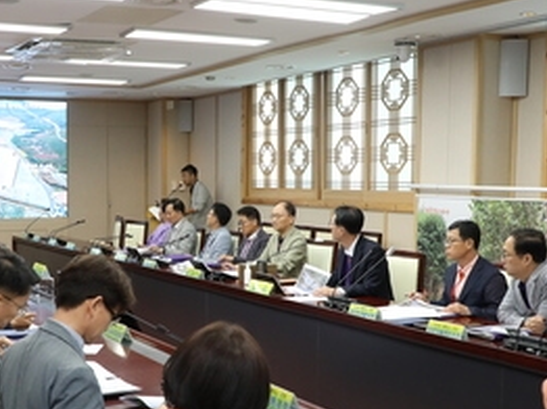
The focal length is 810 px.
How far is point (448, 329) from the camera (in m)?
3.29
